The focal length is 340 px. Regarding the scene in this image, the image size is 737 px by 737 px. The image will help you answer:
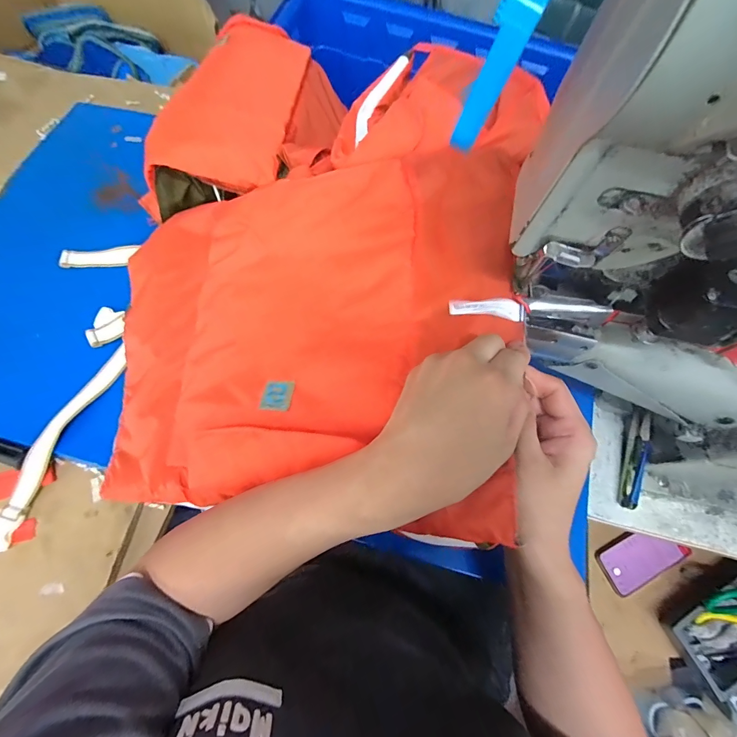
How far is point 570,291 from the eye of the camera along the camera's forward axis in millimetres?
290

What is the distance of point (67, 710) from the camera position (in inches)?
6.93

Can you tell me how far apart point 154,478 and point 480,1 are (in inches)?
70.07

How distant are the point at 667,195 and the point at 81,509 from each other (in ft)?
2.008

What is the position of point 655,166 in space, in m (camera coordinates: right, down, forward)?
(0.126, -0.088, 0.151)

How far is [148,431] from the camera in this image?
1.280 feet

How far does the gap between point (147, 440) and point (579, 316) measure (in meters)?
0.450

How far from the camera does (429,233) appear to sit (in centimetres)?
34.4

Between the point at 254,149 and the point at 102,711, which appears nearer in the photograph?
the point at 102,711

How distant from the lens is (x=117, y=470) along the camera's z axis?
0.390 meters

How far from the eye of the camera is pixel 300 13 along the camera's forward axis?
0.971 m

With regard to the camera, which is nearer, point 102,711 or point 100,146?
point 102,711

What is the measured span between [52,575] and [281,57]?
0.733m

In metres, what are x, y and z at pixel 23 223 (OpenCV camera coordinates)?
(-0.514, -0.216, 0.513)

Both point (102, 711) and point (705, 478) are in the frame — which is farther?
point (705, 478)

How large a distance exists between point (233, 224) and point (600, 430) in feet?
1.756

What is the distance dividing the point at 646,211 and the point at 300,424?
300 millimetres

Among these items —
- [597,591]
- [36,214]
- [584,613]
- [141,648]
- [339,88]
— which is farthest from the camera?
[339,88]

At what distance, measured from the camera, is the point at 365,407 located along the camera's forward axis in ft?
1.065

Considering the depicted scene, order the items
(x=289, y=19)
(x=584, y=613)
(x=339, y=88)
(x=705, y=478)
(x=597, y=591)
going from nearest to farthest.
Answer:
(x=584, y=613)
(x=705, y=478)
(x=597, y=591)
(x=289, y=19)
(x=339, y=88)

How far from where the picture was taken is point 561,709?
0.280 metres

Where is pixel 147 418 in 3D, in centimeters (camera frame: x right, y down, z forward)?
(-25.3, 5.8, 39.3)

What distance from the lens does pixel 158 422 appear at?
1.277 ft
